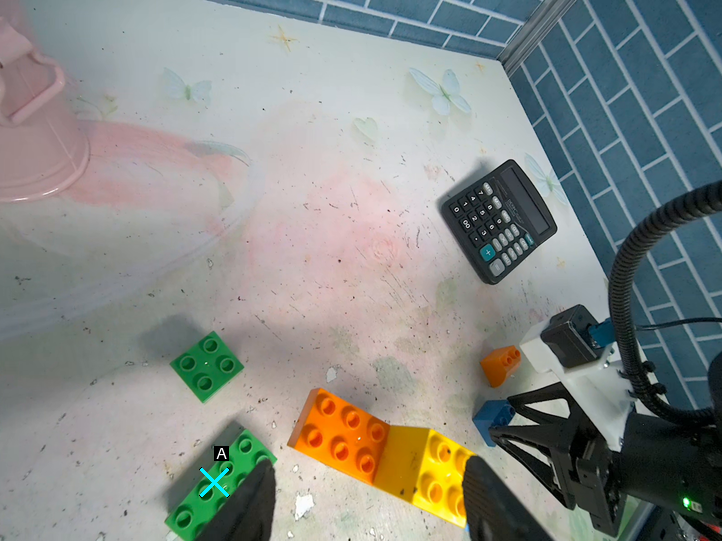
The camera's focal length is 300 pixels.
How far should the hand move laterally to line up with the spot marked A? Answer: 101 mm to the left
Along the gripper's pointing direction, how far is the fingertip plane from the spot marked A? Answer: about 61 mm
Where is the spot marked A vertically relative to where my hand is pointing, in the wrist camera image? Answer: 106 mm down
